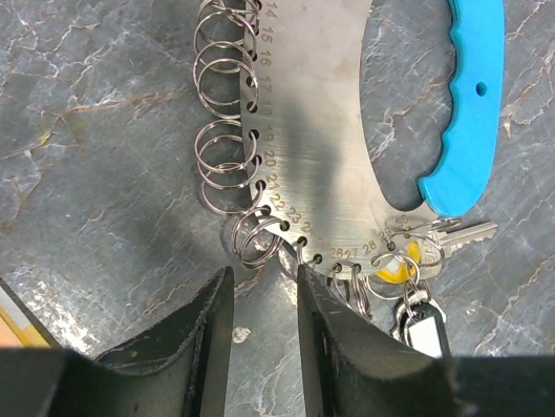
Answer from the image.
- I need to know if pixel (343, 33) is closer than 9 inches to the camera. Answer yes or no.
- yes
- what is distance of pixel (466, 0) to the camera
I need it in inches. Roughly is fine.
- Roughly 7 inches from the viewpoint.
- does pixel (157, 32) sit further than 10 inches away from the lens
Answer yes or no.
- no
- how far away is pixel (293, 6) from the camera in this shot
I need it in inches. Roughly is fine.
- Close to 7 inches.
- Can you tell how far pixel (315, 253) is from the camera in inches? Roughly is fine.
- I'd say 7 inches.
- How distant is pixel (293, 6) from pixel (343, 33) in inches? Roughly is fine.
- I get 1 inch.
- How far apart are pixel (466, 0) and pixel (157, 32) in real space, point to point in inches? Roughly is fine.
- 5 inches or so.
